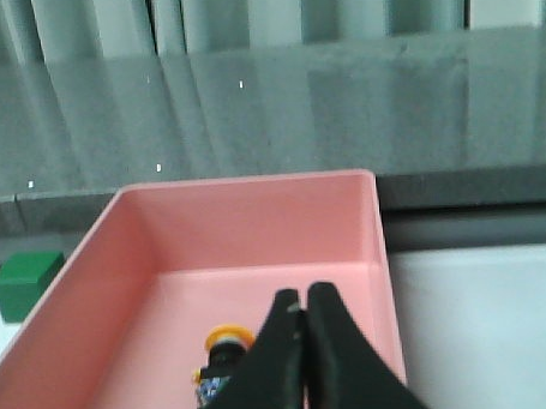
By how much should the gripper move forward to bring its tips level with the yellow cap at [228, 330]? Answer: 28.8 cm
Is the yellow cap at [228, 330] to the gripper's left or to its right? Answer: Left
